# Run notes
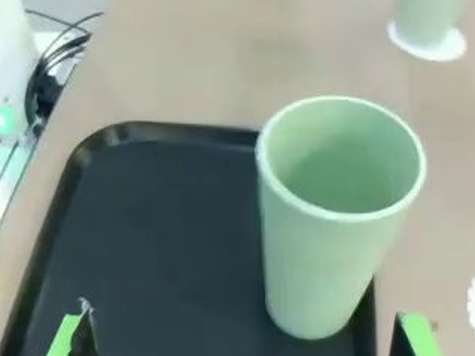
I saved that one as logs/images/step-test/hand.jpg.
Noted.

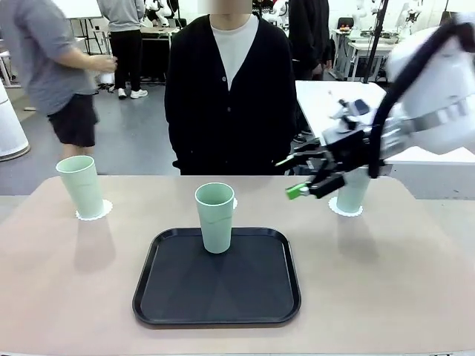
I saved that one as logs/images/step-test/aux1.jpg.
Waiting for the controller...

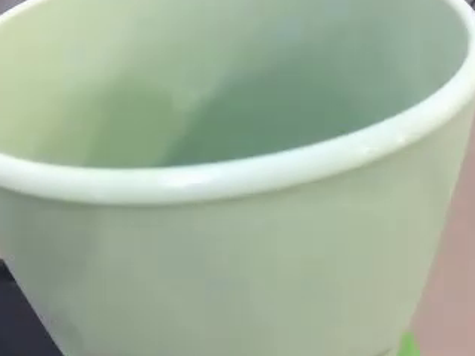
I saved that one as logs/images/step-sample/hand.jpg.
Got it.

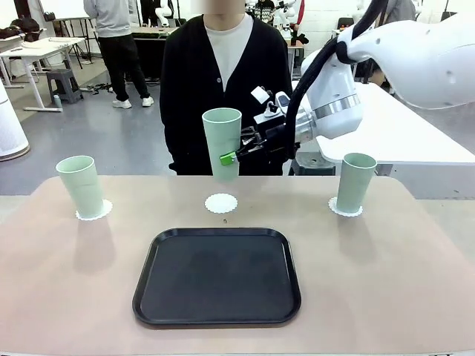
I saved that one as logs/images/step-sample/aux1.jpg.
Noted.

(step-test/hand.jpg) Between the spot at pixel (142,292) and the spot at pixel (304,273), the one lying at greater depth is the spot at pixel (142,292).
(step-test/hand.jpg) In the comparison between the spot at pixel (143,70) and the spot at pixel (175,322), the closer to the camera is the spot at pixel (175,322).
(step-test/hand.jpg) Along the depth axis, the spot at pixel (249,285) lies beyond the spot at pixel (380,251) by 118 millimeters.
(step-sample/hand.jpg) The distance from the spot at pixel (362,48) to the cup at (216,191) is 66 millimeters.
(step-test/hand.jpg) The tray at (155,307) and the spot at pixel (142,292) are 17 millimeters apart.
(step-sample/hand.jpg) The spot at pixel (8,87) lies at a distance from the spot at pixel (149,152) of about 43 millimeters.
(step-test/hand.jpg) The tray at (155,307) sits 387 millimeters from the camera.
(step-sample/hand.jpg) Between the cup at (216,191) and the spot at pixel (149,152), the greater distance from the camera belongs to the spot at pixel (149,152).
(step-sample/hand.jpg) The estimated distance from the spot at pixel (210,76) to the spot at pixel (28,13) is 45 millimeters.
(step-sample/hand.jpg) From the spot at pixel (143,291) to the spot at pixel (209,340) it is 12 millimeters.
